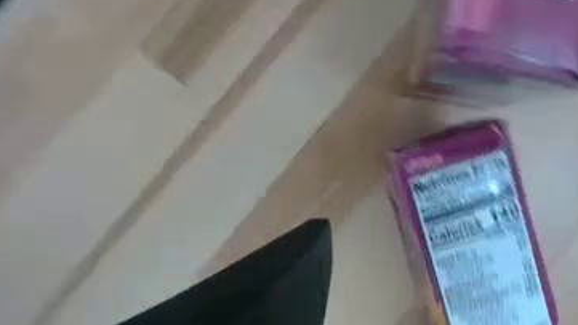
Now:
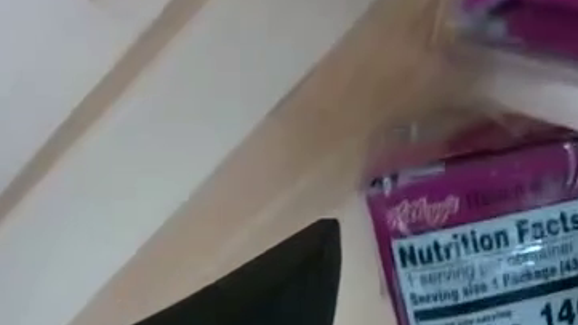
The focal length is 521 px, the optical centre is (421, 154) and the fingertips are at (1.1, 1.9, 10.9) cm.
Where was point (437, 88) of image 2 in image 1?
[409, 122]
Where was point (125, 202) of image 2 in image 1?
[209, 213]
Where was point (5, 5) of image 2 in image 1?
[127, 91]
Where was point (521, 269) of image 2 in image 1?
[477, 190]
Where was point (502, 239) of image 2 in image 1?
[465, 174]
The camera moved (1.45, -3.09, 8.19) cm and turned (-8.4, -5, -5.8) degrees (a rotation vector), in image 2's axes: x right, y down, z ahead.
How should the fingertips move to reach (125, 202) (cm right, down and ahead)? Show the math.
In image 1: (209, 213)
Lens distortion: small
Corrected for the turn = (209, 213) rotated by (8.4, 5, 5.8) degrees = (260, 117)
Disparity in x = 260 - 125 = 135 px
Pixels from centre = 260 - 421 = -161 px
Depth = (focal length * move right - pixels from centre * move ahead) / disparity = (521 * 1.45 - (-161) * 8.19) / 135 = (755.45 - (-1318.59)) / 135 = 2074.04 / 135 = 15.4 cm
Right of the camera ≈ -8.9 cm
Down from the camera ≈ 1.4 cm
From the fingertips = (right, down, depth) - fingertips = (-8.9, 1.4, 15.4) - (1.1, 1.9, 10.9) = (-10.0, -0.5, 4.5) cm
If I closed now, would that point be between the fingertips? no
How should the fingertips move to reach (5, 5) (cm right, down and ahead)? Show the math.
In image 1: (127, 91)
Lens distortion: small
Corrected for the turn = (127, 91) rotated by (8.4, 5, 5.8) degrees = (187, -11)
Disparity in x = 187 - 5 = 182 px
Pixels from centre = 187 - 421 = -234 px
Depth = (focal length * move right - pixels from centre * move ahead) / disparity = (521 * 1.45 - (-234) * 8.19) / 182 = (755.45 - (-1916.46)) / 182 = 2671.91 / 182 = 14.7 cm
Right of the camera ≈ -11.9 cm
Down from the camera ≈ -4.3 cm
From the fingertips = (right, down, depth) - fingertips = (-11.9, -4.3, 14.7) - (1.1, 1.9, 10.9) = (-13.0, -6.2, 3.8) cm
If I closed now, would that point be between the fingertips? no
